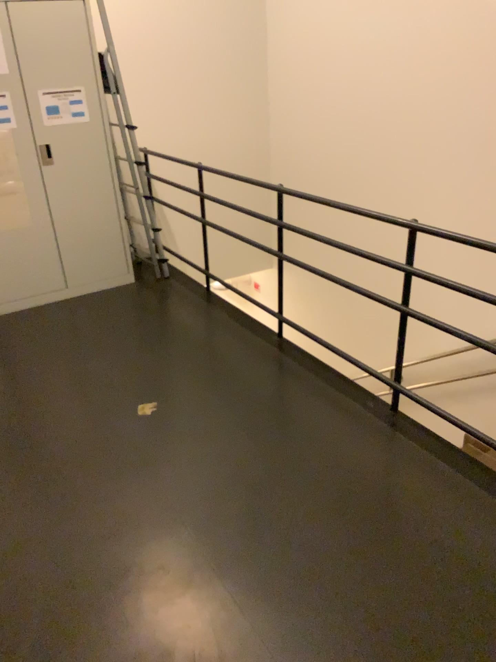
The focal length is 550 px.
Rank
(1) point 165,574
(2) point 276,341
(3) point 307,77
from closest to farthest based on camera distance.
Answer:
(1) point 165,574
(2) point 276,341
(3) point 307,77

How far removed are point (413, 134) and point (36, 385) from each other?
2.75 metres

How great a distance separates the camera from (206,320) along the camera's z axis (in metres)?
3.55

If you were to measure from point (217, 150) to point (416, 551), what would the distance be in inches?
149

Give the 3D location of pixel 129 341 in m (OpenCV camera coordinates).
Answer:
(-0.71, 0.11, 3.33)

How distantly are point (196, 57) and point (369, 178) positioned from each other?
1.72m

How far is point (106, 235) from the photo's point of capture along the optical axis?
3.99 metres

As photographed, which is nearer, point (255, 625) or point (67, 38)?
point (255, 625)

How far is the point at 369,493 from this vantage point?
2.07 metres

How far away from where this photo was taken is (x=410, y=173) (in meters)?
3.67

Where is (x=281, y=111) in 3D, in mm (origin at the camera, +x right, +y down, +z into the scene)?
(295, -1805, 4707)

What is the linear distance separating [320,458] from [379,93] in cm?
261

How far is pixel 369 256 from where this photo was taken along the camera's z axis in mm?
2387

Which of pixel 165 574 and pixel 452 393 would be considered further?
pixel 452 393

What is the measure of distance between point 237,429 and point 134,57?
308 cm

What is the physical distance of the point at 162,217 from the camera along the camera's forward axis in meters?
4.66

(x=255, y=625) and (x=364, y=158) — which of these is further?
(x=364, y=158)

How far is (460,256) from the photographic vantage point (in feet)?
11.7

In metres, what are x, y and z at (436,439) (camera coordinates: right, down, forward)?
(0.80, 0.49, 2.33)

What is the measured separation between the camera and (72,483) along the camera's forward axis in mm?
2203

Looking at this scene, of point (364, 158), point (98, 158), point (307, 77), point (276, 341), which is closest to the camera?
point (276, 341)

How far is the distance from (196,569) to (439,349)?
2653 millimetres

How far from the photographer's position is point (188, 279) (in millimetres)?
4320
